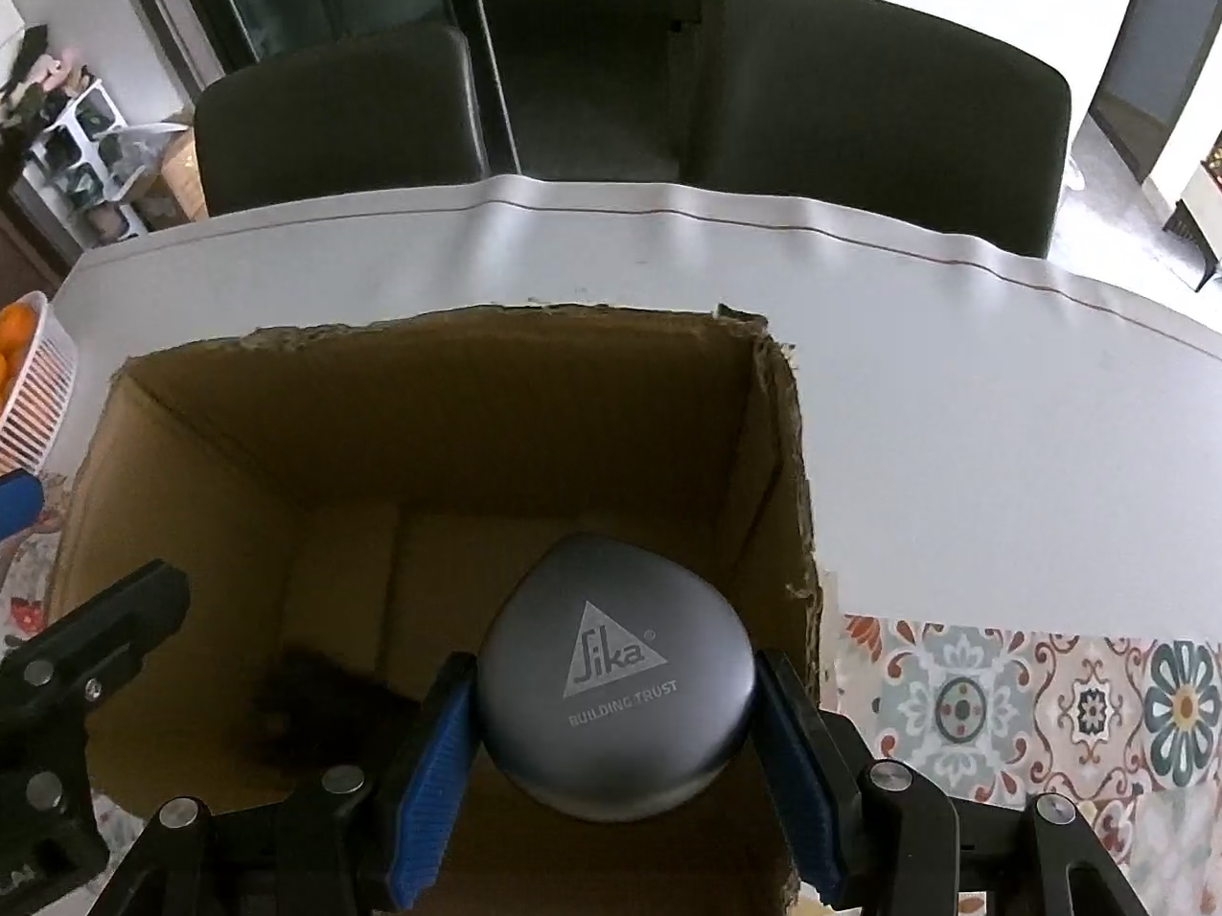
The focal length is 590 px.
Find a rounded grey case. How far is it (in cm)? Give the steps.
Pixel: (617, 667)
Endpoints: (492, 624), (737, 746)
Apparent size = √((737 - 492)² + (746 - 624)²) = 274 px
True size ≈ 5.0 cm
Depth = focal length × true size / apparent size = 590 × 5.0 / 274 = 10.8 cm
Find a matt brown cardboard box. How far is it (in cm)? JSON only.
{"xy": [352, 494], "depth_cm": 26.8}
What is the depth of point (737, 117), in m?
0.468
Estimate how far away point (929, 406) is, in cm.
30.3
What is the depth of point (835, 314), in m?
0.332
